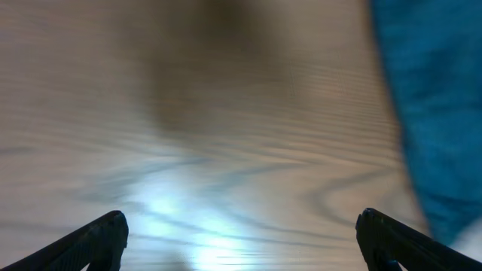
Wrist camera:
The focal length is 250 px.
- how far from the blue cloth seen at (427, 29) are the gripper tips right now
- The blue cloth seen at (427, 29) is 32.3 centimeters away.
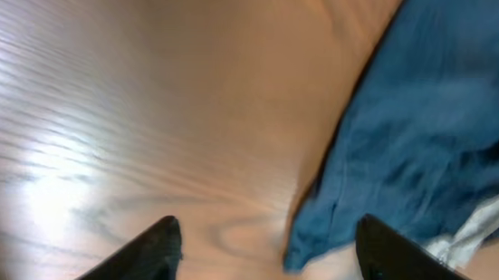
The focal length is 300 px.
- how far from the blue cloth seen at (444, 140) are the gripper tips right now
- The blue cloth seen at (444, 140) is 39.3 centimeters away.
